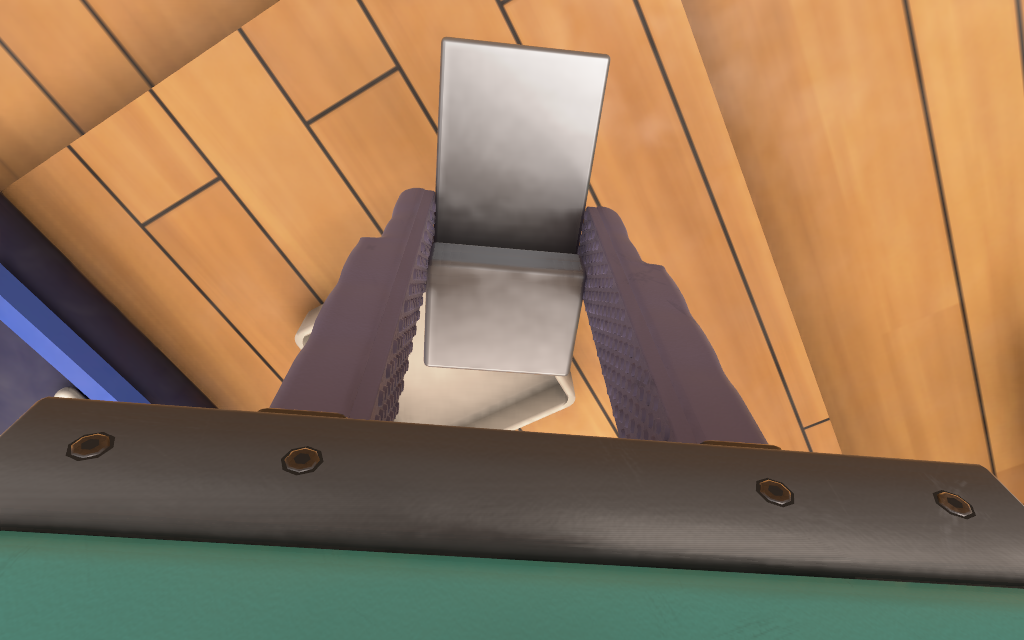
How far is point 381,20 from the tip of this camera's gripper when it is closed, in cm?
16.6

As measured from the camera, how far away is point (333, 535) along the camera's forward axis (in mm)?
63

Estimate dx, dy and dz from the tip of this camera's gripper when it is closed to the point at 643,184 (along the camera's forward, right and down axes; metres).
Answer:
(0.140, 0.077, -0.048)

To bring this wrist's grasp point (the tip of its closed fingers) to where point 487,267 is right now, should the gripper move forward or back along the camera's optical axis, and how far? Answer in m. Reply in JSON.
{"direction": "back", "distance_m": 0.022}

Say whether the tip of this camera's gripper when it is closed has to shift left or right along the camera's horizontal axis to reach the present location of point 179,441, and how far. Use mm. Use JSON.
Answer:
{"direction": "left", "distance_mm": 38}

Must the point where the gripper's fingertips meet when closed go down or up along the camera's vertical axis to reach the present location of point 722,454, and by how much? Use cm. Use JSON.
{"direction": "down", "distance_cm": 4.9}

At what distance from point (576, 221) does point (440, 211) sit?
4.5 cm

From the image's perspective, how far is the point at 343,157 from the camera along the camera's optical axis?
13.17 inches

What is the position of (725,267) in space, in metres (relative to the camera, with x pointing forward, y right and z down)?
(0.374, 0.133, -0.033)

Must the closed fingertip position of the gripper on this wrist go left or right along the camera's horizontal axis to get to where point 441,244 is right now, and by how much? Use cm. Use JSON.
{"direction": "left", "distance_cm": 2.1}

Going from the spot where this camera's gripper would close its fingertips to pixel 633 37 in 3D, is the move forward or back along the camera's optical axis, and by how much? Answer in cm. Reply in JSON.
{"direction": "forward", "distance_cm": 10.1}

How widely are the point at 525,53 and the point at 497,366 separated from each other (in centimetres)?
9.8

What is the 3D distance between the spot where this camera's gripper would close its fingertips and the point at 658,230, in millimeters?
180

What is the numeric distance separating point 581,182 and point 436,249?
2.04 inches

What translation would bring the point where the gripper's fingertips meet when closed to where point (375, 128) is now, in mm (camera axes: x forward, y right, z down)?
(121, -73, -74)

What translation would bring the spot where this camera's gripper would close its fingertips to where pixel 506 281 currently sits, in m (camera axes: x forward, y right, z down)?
(-0.019, 0.000, 0.018)

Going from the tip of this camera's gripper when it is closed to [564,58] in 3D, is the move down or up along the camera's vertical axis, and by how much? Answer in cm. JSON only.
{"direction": "up", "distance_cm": 4.6}

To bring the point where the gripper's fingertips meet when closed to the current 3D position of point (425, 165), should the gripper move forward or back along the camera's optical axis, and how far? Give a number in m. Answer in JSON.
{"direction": "forward", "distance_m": 0.132}

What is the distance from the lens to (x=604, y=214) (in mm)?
194

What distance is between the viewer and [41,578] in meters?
0.054
